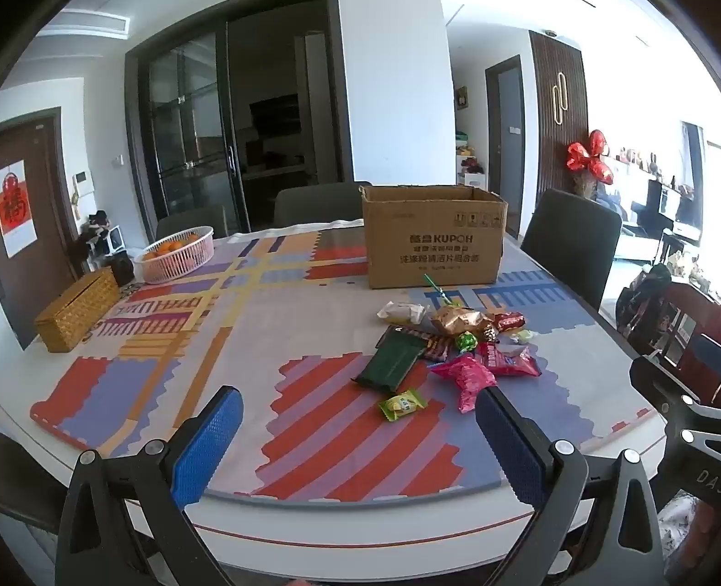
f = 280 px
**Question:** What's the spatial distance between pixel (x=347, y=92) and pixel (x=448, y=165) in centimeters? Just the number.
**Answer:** 71

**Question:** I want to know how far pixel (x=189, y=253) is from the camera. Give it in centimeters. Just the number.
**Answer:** 61

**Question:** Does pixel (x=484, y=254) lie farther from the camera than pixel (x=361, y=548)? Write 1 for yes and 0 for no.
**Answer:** 1

